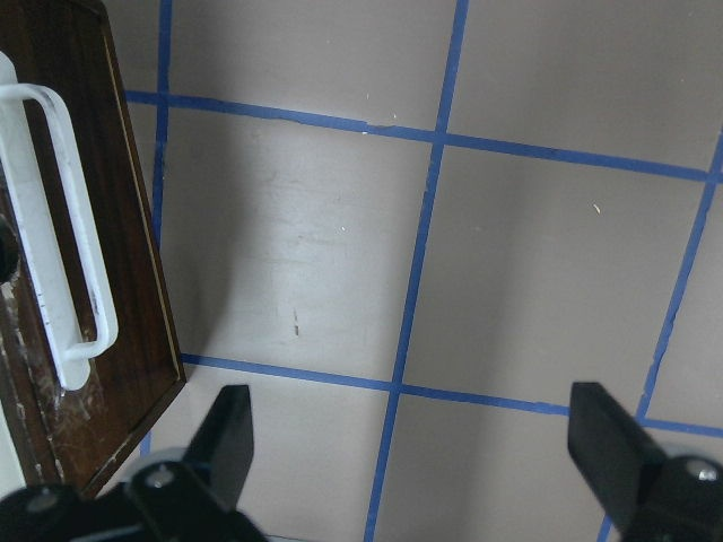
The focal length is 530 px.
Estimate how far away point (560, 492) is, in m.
0.532
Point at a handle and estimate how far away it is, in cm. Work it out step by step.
Location: (71, 352)
Edge pixels: (22, 84), (89, 368)
Size in pixels = sqrt((89 - 22)^2 + (368 - 84)^2) = 292 px
Physical size ≈ 17.6 cm
Distance = focal length * physical size / size in pixels = 530 * 17.6 / 292 = 31.9 cm
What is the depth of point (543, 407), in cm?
50.8
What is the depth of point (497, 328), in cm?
48.9
